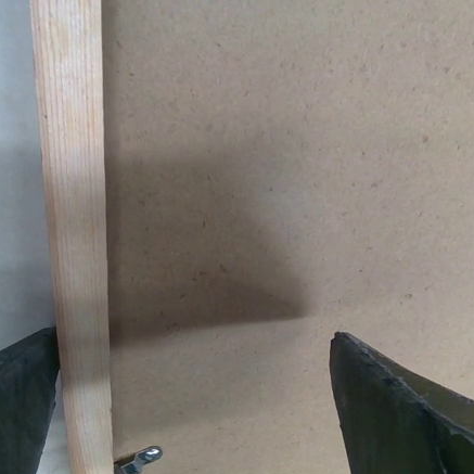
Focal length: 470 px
Operator: My fingers vs the brown board near x=362, y=163: how far apart, left to right, in centimeters? Tell me briefly.
Robot: Close to 5.1 cm right.
Operator: I need the approach-axis distance from the fingertips to the brown board near x=362, y=163. Use centimeters. Tell me briefly.
Robot: Looks like 3.8 cm.
